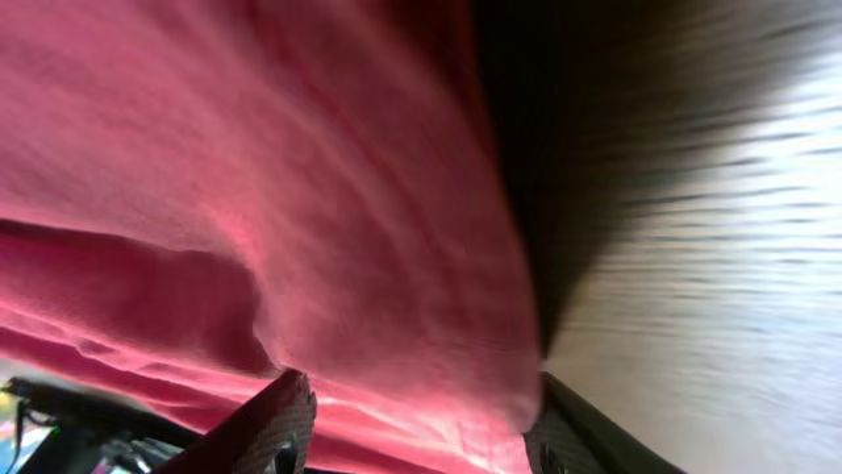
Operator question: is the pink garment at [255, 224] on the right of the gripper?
No.

